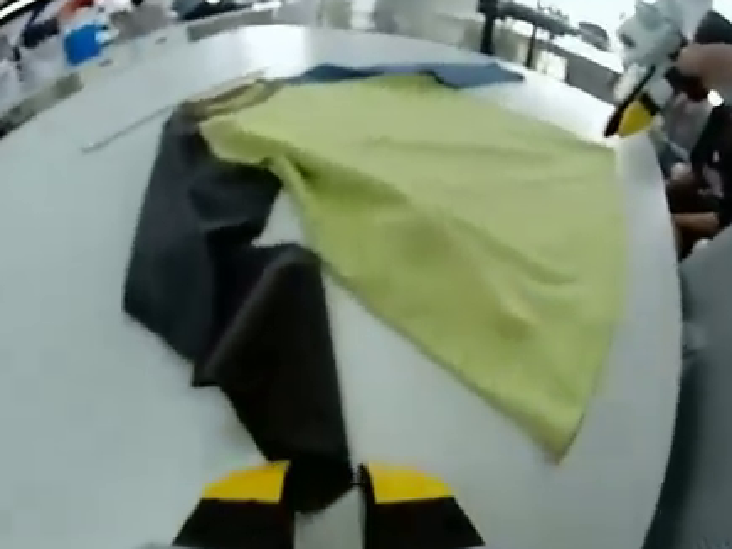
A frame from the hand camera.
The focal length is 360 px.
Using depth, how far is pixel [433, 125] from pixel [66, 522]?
384 millimeters
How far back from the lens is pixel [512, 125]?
342 millimeters
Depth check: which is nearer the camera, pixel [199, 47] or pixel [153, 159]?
Pixel [153, 159]
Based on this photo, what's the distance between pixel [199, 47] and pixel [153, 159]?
693 millimeters
